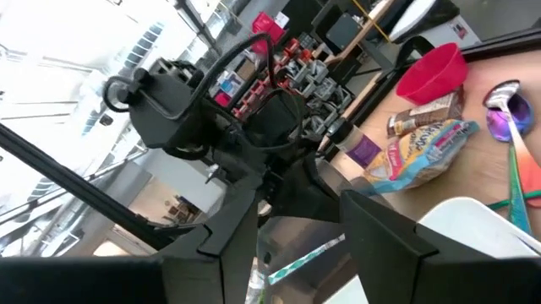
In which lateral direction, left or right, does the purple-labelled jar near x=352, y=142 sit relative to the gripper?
The answer is right.
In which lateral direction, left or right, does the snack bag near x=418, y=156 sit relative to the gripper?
The answer is right.
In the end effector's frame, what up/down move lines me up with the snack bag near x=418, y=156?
Go 57 mm down.
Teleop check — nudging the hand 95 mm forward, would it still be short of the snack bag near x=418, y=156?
Yes.
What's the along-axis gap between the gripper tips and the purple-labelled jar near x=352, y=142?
334 mm more.
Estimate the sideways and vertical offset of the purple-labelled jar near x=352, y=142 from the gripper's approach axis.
Move 121 mm right and 85 mm down.
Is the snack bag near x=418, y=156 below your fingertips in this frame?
No.
